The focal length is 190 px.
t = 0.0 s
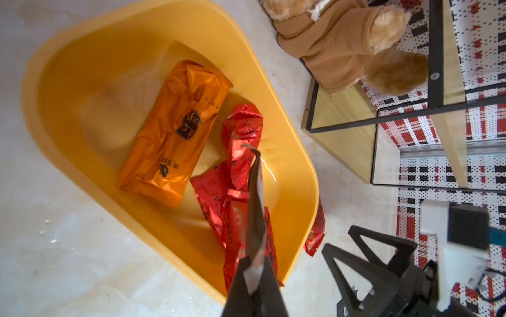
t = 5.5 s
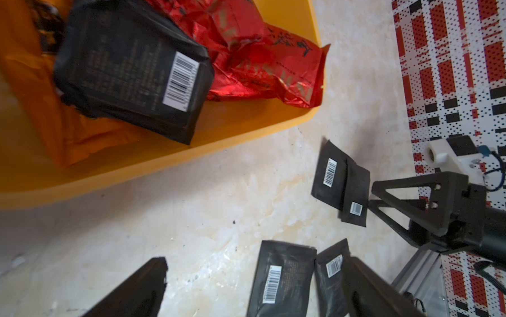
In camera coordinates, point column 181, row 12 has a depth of 12.5 centimeters.
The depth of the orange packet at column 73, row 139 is 11.5 centimeters.
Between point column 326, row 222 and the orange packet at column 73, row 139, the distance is 27.7 centimeters.
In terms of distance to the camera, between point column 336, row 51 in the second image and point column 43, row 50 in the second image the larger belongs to point column 336, row 51 in the second image.
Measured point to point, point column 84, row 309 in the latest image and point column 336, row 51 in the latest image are 39.4 centimeters apart.
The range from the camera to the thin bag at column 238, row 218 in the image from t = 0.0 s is 18.0 centimeters.
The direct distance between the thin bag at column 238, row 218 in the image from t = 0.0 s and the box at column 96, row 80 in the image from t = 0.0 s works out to 15.7 centimeters.
